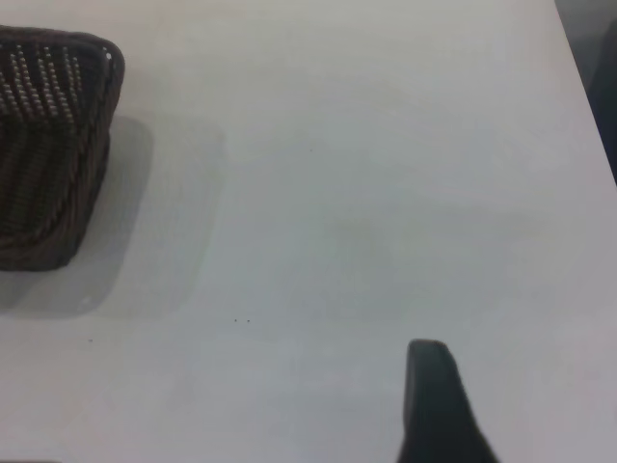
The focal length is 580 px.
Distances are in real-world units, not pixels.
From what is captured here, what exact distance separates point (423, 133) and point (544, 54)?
0.17m

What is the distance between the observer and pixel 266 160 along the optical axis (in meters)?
0.53

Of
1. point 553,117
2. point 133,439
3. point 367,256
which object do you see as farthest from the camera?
point 553,117

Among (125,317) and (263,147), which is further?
(263,147)

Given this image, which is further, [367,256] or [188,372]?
[367,256]

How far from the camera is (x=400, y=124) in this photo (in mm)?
554

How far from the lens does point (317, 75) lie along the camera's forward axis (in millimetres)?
582

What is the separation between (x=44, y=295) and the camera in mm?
453

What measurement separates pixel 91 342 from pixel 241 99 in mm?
264

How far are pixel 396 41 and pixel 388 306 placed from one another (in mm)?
299

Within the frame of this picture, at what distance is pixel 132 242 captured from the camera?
479 mm

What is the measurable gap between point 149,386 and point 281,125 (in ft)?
0.86

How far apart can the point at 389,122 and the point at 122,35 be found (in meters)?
0.28

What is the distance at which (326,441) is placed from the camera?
16.01 inches

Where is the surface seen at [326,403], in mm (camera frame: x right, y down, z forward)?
(16, 120, 420)

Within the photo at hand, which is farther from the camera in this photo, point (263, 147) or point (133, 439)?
point (263, 147)

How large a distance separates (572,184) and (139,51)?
43.0 centimetres

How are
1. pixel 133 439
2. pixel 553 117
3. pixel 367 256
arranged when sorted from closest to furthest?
pixel 133 439
pixel 367 256
pixel 553 117

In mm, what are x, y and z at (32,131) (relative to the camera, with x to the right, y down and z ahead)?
(-235, -91, 514)

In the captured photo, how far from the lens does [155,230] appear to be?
0.49 metres

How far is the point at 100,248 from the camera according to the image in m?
0.48

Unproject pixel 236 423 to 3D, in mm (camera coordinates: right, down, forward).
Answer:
(-46, 131, 410)

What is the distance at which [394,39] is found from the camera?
61.3 cm
